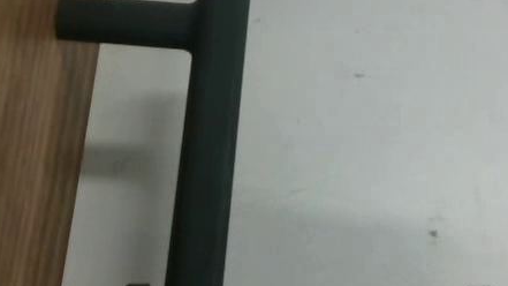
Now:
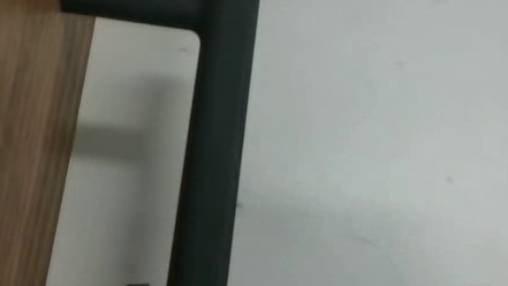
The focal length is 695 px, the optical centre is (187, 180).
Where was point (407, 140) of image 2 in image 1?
out of view
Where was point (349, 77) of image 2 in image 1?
out of view
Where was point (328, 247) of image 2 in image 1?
out of view
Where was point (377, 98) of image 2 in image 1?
out of view
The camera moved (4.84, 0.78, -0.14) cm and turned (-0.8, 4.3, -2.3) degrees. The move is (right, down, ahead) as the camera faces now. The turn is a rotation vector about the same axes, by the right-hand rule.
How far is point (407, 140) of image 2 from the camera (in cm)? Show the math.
Match in image 1: out of view, so can't triangulate
Depth ≈ 26.7 cm
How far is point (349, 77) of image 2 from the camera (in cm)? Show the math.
Match in image 1: out of view, so can't triangulate
Depth ≈ 27.5 cm
